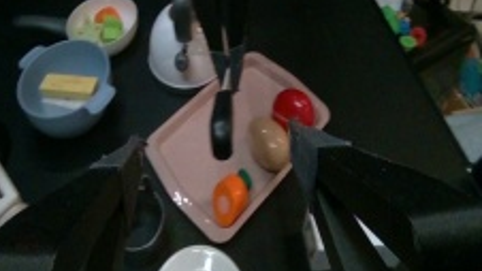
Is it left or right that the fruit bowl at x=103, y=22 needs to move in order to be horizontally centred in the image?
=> right
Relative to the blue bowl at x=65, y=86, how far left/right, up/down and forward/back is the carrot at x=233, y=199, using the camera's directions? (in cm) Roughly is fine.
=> right by 21 centimetres, down by 9 centimetres and back by 8 centimetres
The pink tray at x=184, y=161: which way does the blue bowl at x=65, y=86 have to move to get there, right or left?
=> right
